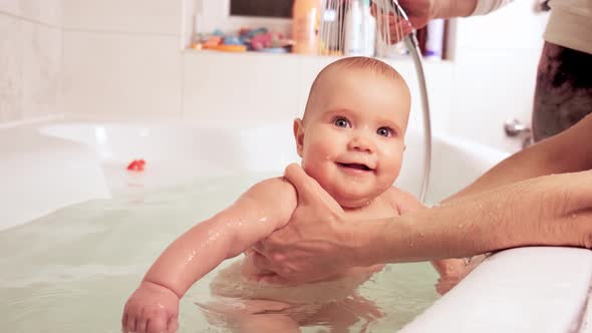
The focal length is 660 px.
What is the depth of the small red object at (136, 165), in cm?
207.2
